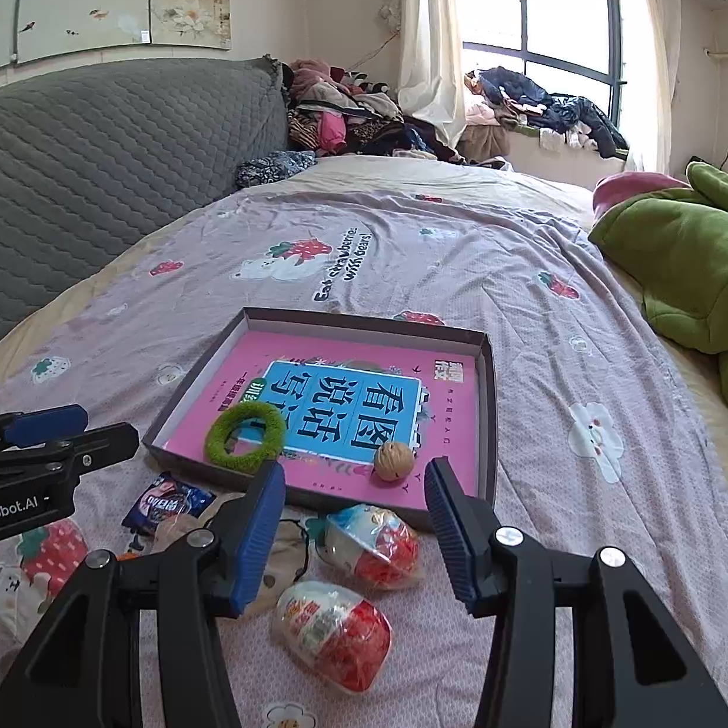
Horizontally in the image, is the blue cookie packet seen at (x=166, y=501) on the left or the right of the shallow cardboard box seen at (x=488, y=409)?

Left

What horizontal direction, left or right, takes the blue cookie packet seen at (x=166, y=501) to the walnut seen at (x=395, y=461) in this picture?

Right

is the walnut seen at (x=395, y=461) less than 80 mm across
(yes/no)

Yes

